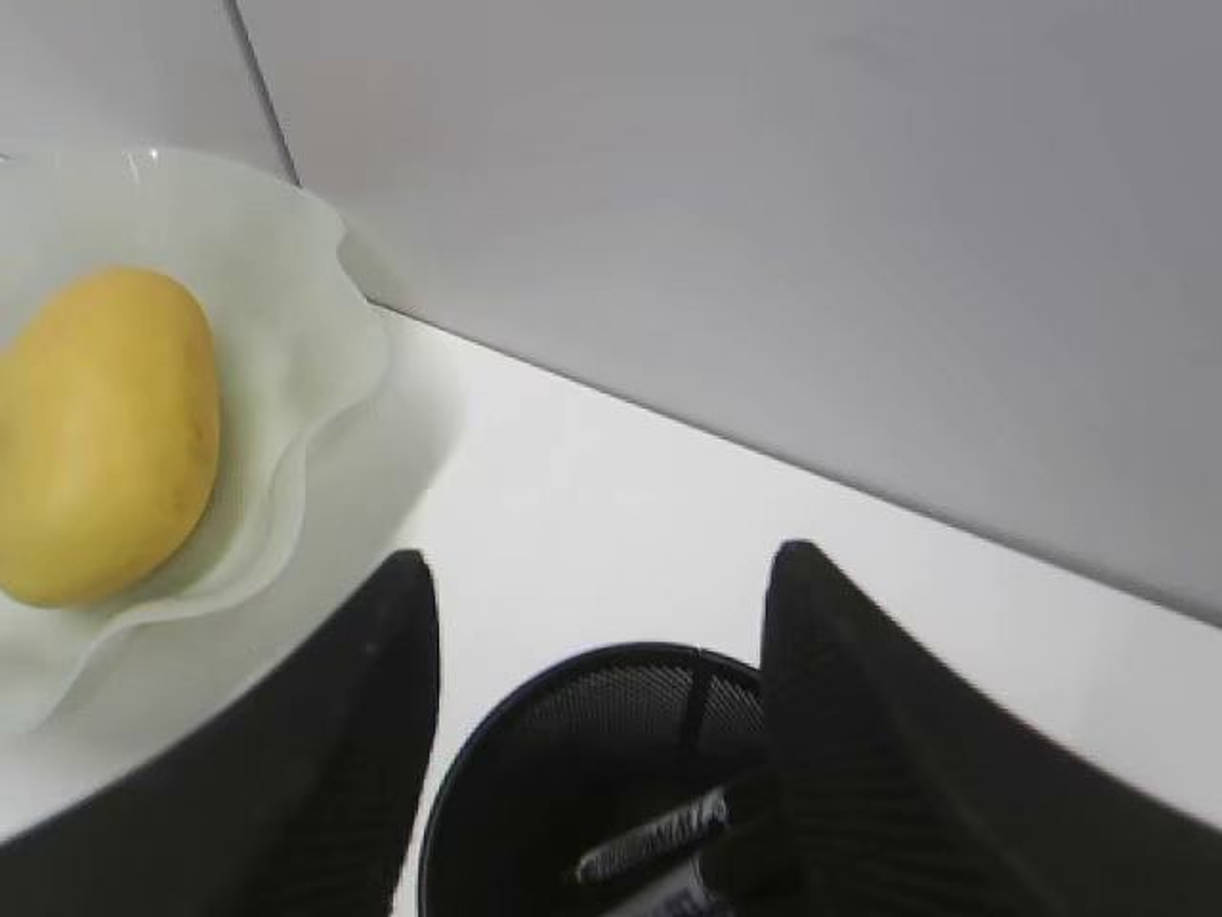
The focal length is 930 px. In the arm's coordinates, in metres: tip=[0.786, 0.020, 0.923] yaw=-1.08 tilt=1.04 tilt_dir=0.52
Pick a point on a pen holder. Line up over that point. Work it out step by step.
Pen holder: at (613, 784)
Going straight down, the gripper lands at: (619, 774)
Offset right in the image ≈ -0.002 m
Offset up in the image ≈ -0.001 m
Image right, in the arm's axes = (cos(yaw), sin(yaw)) = (cos(-1.08), sin(-1.08)) = (0.471, -0.882)
Image up, in the arm's axes = (-sin(yaw), cos(yaw)) = (0.882, 0.471)
Move = offset right × image right + offset up × image up = -0.002 × (0.471, -0.882) + (-0.001) × (0.882, 0.471) = (-0.002, 0.001) m
Target = tip + move = (0.786, 0.020) + (-0.002, 0.001) = (0.784, 0.021) m
Length of the move = √((-0.002)² + 0.001²) = 0.002 m
Lined up already (within 0.02 m)? 0.002 < 0.02, so yes
